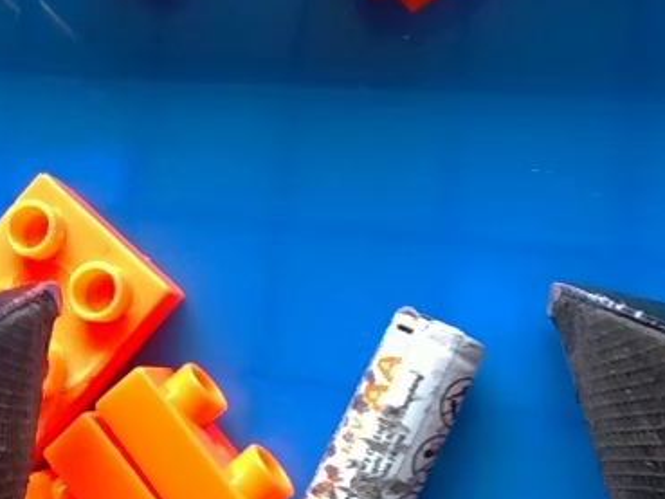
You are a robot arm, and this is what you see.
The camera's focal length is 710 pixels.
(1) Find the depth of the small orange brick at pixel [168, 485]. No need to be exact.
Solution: roughly 99 millimeters
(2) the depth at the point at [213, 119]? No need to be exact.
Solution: roughly 125 millimeters
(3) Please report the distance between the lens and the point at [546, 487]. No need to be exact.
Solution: roughly 109 millimeters
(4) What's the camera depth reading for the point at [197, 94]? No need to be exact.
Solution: roughly 126 millimeters
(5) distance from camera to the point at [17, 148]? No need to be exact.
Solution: roughly 129 millimeters
